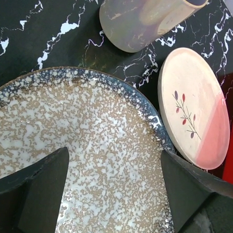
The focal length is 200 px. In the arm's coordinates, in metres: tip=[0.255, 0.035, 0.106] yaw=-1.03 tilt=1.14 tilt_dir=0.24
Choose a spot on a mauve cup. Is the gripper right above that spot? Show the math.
Mauve cup: at (144, 21)
Spot straight below the gripper: (70, 157)
Offset right in the image ≈ 0.055 m
Offset up in the image ≈ 0.154 m
Image right, in the arm's axes = (cos(yaw), sin(yaw)) = (cos(-1.03), sin(-1.03)) = (0.515, -0.857)
Image up, in the arm's axes = (-sin(yaw), cos(yaw)) = (0.857, 0.515)
Move = offset right * image right + offset up * image up = 0.055 * (0.515, -0.857) + 0.154 * (0.857, 0.515) = (0.160, 0.032) m
Target = tip + move = (0.255, 0.035) + (0.160, 0.032) = (0.415, 0.067) m
Length of the move = sqrt(0.160^2 + 0.032^2) = 0.163 m
Lined up (within 0.02 m)? 0.163 >= 0.02, so no
